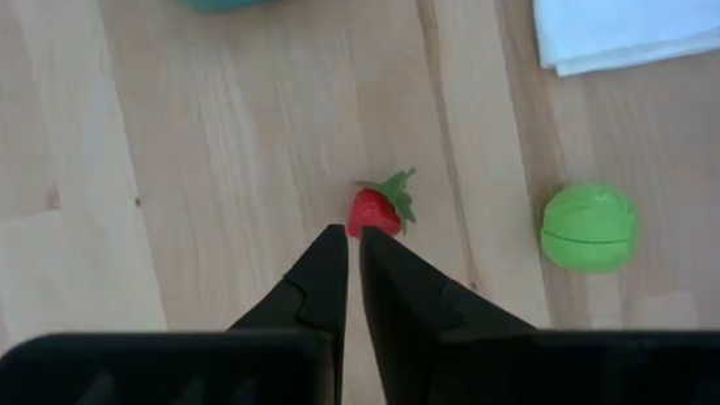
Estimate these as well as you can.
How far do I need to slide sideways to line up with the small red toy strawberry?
25 millimeters right
